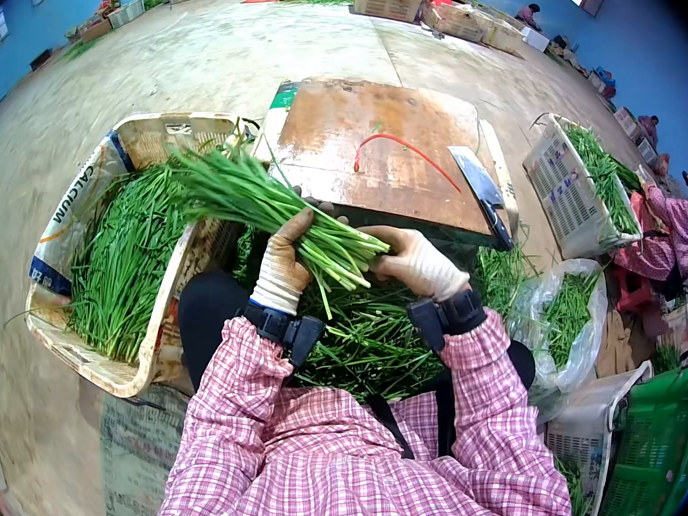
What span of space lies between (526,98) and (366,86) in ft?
7.28

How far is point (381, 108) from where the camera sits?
62.2 cm

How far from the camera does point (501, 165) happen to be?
648mm

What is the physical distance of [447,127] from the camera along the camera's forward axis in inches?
25.38

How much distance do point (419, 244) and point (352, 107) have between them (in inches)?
17.52

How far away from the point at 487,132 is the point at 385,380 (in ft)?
2.52

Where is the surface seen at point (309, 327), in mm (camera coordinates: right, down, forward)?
(-45, 91, 351)

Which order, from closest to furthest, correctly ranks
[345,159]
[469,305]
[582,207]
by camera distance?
[469,305] < [345,159] < [582,207]

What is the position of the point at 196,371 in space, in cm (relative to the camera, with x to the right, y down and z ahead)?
(-22.1, 17.1, 34.8)

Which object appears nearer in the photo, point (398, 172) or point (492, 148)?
point (398, 172)

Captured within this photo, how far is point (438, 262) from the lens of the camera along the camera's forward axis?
327 millimetres

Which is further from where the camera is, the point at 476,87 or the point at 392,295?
the point at 476,87

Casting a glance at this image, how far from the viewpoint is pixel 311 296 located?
663 mm

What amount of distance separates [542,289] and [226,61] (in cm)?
201.9

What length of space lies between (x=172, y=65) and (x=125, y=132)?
1272 millimetres

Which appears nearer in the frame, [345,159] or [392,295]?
[345,159]

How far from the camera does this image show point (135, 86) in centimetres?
119.0

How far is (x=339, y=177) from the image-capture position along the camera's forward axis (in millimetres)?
509

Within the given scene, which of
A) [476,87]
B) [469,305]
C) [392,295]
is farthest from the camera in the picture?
[476,87]

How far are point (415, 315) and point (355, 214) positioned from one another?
385 millimetres

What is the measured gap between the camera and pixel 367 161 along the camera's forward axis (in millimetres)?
539

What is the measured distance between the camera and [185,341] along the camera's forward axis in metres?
0.35

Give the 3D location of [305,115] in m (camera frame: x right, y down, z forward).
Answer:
(-0.085, -0.326, 0.565)
